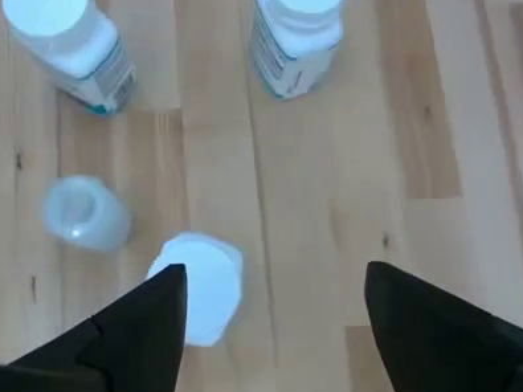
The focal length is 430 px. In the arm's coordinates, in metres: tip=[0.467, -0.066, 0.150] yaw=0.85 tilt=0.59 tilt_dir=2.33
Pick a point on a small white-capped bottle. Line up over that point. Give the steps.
Small white-capped bottle: pixel (200, 284)
Going straight down, the gripper lands at: (241, 300)
Error right in the picture ≈ -0.022 m
Error up in the picture ≈ 0.004 m
Picture right, in the arm's axes = (cos(yaw), sin(yaw)) = (cos(0.85), sin(0.85)) = (0.660, 0.751)
Picture up, in the arm's axes = (-sin(yaw), cos(yaw)) = (-0.751, 0.660)
Move = error right × picture right + error up × picture up = -0.022 × (0.660, 0.751) + 0.004 × (-0.751, 0.660) = (-0.018, -0.014) m
New position = tip + move = (0.467, -0.066) + (-0.018, -0.014) = (0.449, -0.080) m
Length of the move = √((-0.018)² + (-0.014)²) = 0.023 m
Lined up before moving (within 0.02 m)? 0.023 ≥ 0.02, so no
